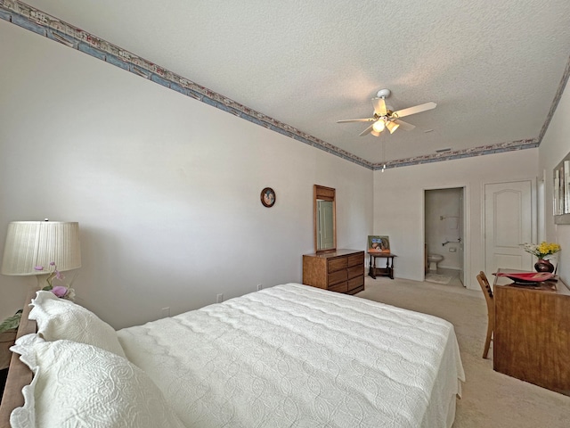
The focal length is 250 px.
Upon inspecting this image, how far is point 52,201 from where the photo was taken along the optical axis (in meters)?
1.83

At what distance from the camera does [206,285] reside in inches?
108

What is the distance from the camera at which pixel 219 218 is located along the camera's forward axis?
2887 mm

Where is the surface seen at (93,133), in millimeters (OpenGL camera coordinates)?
(-1586, 666, -2025)

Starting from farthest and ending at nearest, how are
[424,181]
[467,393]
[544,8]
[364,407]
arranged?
[424,181] > [467,393] > [544,8] > [364,407]

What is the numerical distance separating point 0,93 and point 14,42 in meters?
0.38

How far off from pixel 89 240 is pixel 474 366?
3599 mm

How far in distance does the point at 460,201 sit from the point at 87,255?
25.8 ft

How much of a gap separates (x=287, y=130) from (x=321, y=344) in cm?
315

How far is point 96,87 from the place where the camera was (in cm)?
205

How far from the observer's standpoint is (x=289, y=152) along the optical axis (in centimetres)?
385

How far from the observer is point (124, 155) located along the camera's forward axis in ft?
7.17

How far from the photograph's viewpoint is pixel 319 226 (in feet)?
14.3

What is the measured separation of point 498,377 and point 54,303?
3255mm

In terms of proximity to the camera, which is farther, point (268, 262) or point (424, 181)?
point (424, 181)

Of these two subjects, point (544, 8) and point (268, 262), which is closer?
point (544, 8)

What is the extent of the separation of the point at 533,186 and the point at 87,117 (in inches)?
251

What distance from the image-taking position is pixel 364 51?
81.9 inches

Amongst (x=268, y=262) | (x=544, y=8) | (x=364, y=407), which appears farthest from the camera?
(x=268, y=262)

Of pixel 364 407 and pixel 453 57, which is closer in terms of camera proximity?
pixel 364 407

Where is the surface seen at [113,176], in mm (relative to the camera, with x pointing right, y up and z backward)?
(-1486, 320, -2125)

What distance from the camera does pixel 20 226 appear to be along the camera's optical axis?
1477mm

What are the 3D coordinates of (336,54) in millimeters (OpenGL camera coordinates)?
(445, 1381, -2129)
